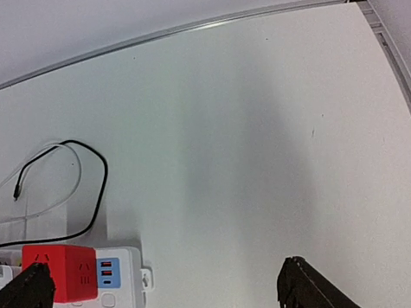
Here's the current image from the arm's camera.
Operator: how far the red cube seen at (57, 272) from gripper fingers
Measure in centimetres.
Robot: Approx. 20.6 centimetres
